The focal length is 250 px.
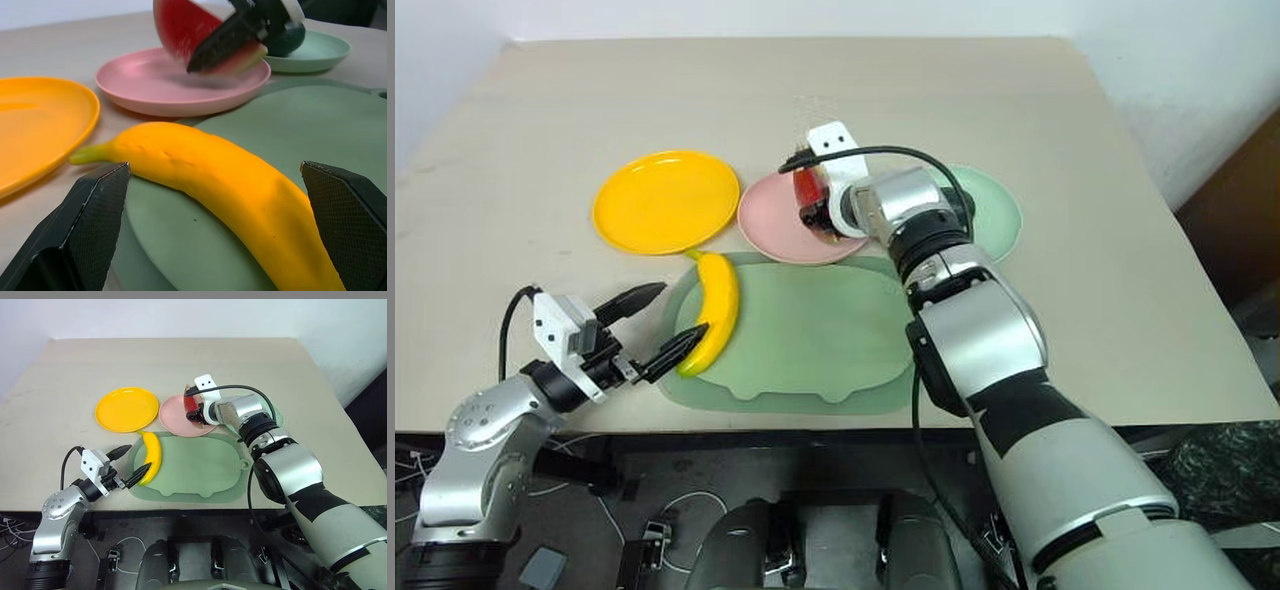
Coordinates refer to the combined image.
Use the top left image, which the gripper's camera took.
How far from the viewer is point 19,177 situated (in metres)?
0.17

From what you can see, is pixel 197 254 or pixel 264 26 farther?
pixel 264 26

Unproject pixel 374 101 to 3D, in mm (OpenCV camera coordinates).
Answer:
(201, -50, 277)

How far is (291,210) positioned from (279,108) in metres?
0.17

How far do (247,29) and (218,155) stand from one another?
146 millimetres

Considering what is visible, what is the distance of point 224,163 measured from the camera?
14.0 centimetres

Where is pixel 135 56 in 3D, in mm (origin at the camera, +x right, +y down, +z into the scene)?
(-79, -121, 344)

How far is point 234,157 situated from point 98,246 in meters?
0.09

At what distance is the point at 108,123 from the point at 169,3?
137mm

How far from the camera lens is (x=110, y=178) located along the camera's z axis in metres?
0.08

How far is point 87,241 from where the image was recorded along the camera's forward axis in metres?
0.07

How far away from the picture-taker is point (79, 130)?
226 mm

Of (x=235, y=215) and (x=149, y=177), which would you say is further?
(x=149, y=177)

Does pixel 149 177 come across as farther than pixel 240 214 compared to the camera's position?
Yes

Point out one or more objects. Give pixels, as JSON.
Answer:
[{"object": "avocado", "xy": [289, 40]}]

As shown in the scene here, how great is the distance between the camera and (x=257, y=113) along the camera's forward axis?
10.15 inches

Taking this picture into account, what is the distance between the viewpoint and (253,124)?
241mm

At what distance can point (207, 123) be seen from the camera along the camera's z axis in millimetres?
237
